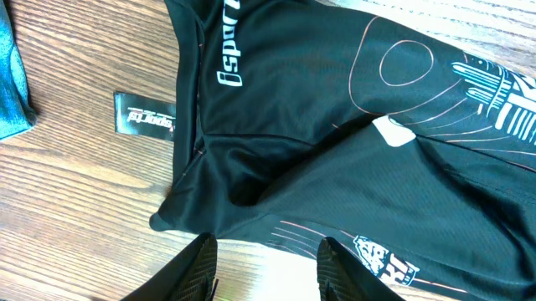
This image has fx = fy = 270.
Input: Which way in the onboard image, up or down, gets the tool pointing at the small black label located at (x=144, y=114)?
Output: Up
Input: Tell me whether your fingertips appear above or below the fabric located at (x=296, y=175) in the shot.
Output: Below
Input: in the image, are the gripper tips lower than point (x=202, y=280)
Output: No
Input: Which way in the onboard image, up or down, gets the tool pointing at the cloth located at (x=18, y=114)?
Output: Up
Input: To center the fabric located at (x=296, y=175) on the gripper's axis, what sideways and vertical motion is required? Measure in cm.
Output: Right 1.9 cm / down 2.1 cm
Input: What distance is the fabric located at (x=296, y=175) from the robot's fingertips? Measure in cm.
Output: About 8.8 cm
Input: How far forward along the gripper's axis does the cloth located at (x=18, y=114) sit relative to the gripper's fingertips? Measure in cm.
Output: About 10.2 cm
